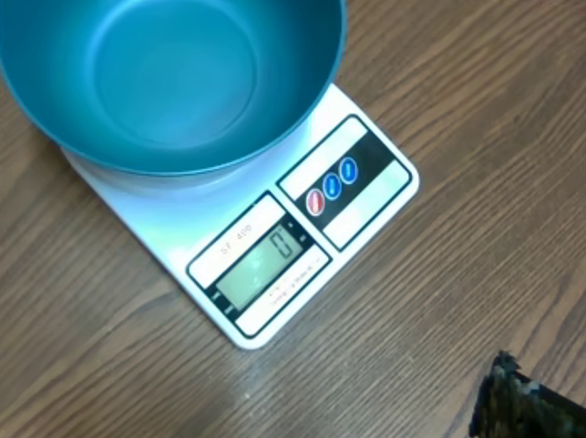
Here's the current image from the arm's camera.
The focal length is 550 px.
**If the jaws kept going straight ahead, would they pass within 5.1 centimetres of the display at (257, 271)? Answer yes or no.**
no

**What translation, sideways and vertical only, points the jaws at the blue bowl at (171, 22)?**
3.0 centimetres left, 2.5 centimetres up

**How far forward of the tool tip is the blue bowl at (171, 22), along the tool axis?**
26.5 centimetres

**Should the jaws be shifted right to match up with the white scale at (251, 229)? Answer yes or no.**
yes

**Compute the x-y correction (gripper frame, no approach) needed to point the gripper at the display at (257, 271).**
1.9 centimetres right, 10.0 centimetres down

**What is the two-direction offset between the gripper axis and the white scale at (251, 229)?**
1.7 centimetres right, 8.0 centimetres down

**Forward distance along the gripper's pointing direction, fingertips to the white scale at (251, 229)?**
20.2 centimetres

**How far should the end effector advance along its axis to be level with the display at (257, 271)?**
18.9 centimetres

